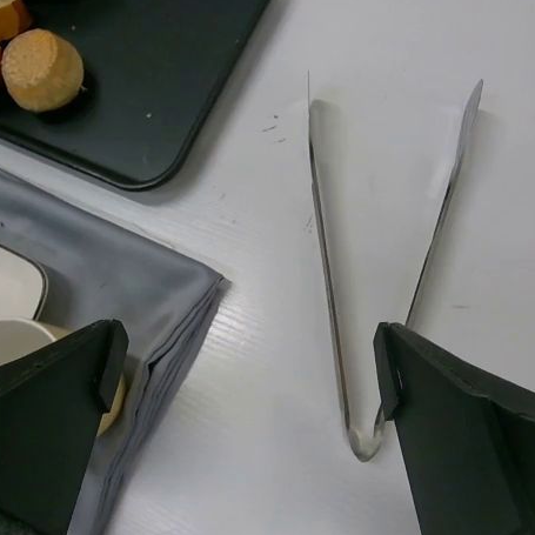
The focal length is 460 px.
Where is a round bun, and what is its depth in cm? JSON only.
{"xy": [41, 65], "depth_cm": 36.0}
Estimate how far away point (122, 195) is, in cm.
36.7
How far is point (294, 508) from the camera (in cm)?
30.2
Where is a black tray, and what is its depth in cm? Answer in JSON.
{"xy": [159, 53], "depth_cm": 39.5}
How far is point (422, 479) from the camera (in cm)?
11.2
